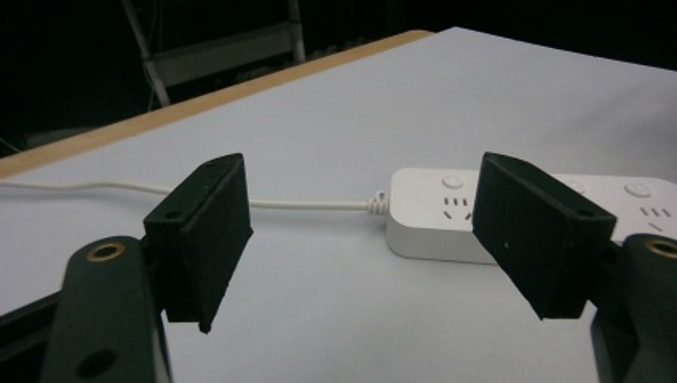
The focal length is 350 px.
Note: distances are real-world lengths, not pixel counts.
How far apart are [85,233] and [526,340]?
33.8cm

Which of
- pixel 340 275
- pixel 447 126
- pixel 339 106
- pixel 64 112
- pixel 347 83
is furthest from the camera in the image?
pixel 64 112

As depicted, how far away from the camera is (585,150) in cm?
33.9

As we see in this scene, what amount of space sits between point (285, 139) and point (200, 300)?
12.70 inches

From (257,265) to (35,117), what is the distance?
5.607 ft

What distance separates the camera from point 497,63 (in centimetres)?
53.3

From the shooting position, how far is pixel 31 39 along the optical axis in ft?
4.211

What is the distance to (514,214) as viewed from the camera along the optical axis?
9.0cm

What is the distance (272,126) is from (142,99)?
58.90 inches

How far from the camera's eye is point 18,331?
63mm

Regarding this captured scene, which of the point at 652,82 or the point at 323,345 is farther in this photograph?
the point at 652,82

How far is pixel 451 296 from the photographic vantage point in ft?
0.732

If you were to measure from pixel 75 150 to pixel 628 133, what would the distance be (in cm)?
61.4

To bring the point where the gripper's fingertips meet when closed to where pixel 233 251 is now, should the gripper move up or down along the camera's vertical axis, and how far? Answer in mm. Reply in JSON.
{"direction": "down", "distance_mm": 21}

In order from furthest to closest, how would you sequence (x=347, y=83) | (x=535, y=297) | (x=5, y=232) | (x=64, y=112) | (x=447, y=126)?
(x=64, y=112), (x=347, y=83), (x=447, y=126), (x=5, y=232), (x=535, y=297)

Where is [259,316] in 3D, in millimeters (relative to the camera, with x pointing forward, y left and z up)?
(220, 50, -79)

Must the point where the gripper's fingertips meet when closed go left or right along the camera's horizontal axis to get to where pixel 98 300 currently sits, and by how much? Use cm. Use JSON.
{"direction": "left", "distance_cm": 4.5}

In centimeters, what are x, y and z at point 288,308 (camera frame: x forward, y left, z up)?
(22.3, 3.3, -7.5)

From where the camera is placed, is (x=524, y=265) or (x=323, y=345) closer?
(x=524, y=265)

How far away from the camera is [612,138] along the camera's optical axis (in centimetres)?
35.2

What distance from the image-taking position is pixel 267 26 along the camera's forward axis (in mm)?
1798

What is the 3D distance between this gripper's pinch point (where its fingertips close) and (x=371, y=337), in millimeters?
134

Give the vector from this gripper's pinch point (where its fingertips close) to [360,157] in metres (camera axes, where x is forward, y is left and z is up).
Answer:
(0.245, -0.017, 0.031)

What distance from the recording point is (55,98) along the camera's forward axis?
141.8 centimetres

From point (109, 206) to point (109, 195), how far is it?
0.018 meters

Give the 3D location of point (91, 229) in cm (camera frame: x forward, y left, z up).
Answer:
(29.4, 21.1, -3.2)
